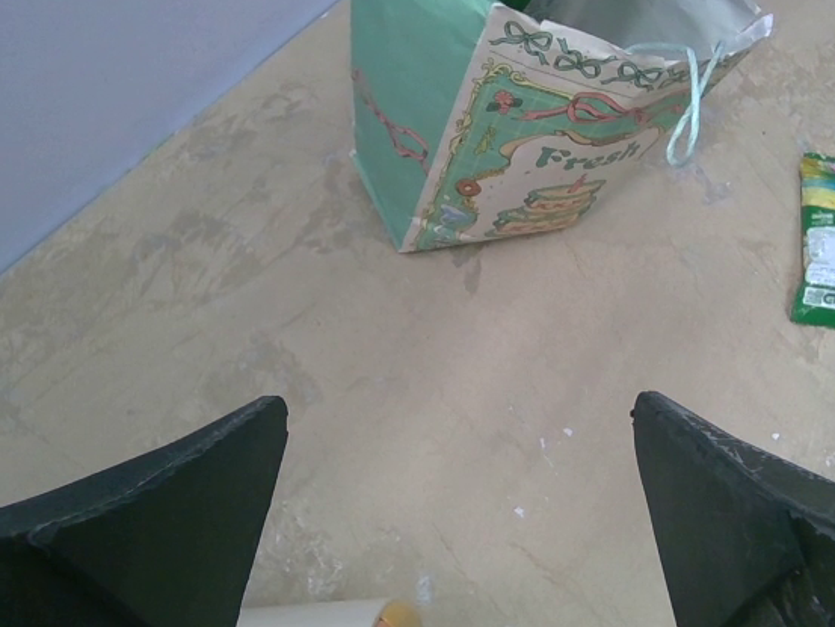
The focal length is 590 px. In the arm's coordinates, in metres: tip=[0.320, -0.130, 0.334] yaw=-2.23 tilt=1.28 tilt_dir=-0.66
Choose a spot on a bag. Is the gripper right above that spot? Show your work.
Bag: pixel (499, 118)
Spot straight below the gripper: (483, 529)
Gap right in the picture ≈ 0.014 m
Gap up in the picture ≈ 0.218 m
Picture right, in the arm's axes = (cos(yaw), sin(yaw)) = (cos(-2.23), sin(-2.23)) = (-0.612, -0.790)
Picture up, in the arm's axes = (-sin(yaw), cos(yaw)) = (0.790, -0.612)
Move = gap right × picture right + gap up × picture up = 0.014 × (-0.612, -0.790) + 0.218 × (0.790, -0.612) = (0.164, -0.144) m
New position = tip + move = (0.320, -0.130) + (0.164, -0.144) = (0.484, -0.274) m
Length of the move = √(0.164² + (-0.144)²) = 0.218 m
Lined up (within 0.02 m)? 0.218 ≥ 0.02, so no
